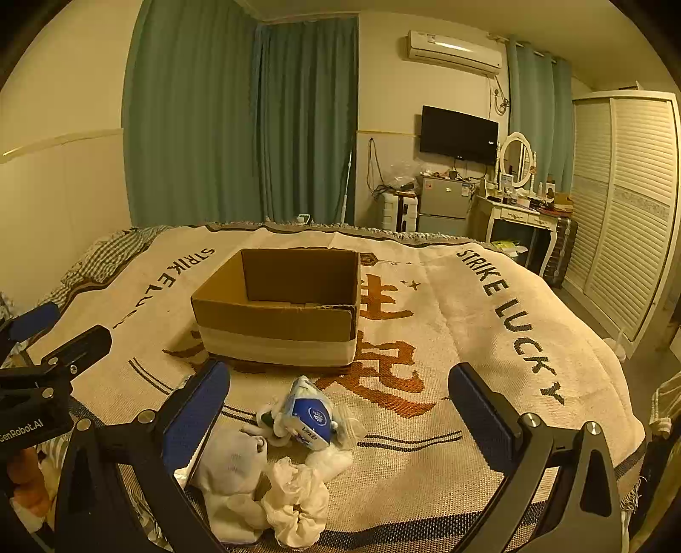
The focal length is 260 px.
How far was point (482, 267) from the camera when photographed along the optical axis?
482mm

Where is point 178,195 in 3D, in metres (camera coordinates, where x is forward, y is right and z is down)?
(1.241, -0.926, -0.521)

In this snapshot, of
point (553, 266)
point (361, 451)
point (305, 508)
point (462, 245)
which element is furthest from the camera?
point (553, 266)

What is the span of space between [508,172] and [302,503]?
265.2 cm

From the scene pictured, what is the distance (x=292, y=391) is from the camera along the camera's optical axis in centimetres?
25.5

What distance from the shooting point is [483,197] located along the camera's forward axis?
1915 millimetres

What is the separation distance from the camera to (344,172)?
2.240 metres

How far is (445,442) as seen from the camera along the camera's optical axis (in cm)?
22.8

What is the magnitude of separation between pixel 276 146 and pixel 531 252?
2.653 m

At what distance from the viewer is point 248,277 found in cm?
48.1

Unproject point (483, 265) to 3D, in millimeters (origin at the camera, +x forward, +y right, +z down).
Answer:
(486, 298, -42)

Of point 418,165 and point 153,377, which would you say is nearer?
point 153,377

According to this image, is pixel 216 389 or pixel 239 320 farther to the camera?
pixel 239 320

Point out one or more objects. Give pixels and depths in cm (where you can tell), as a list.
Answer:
- cardboard box (279, 315): 29.5 cm
- cream scrunchie (298, 506): 17.0 cm
- louvred wardrobe (626, 204)
- white sock (234, 472): 17.4 cm
- wall television (459, 134): 183.0 cm
- blue-and-white tissue packet (311, 415): 22.7 cm

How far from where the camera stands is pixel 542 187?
1.806m

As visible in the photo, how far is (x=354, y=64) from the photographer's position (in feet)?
5.724

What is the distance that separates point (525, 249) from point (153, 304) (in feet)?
8.594

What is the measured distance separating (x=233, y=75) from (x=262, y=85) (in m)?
0.469
